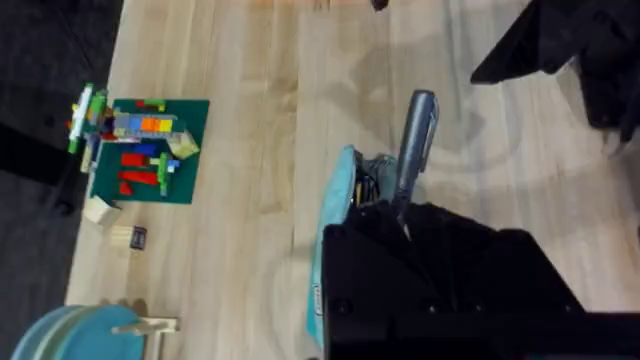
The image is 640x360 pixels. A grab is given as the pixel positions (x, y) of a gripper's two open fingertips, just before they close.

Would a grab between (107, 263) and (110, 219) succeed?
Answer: No

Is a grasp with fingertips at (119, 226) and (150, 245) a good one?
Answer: Yes

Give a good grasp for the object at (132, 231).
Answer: [[127, 262], [135, 216]]

